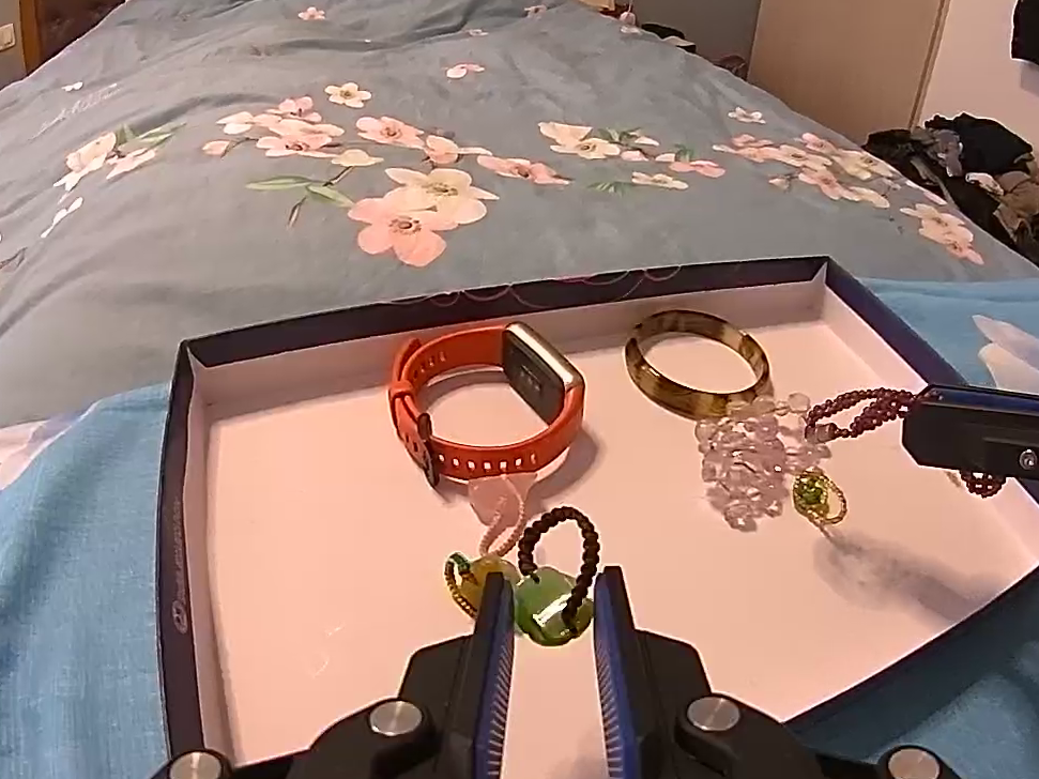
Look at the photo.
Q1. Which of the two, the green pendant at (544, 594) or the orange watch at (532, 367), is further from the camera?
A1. the orange watch

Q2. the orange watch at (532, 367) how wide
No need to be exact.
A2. approximately 7 cm

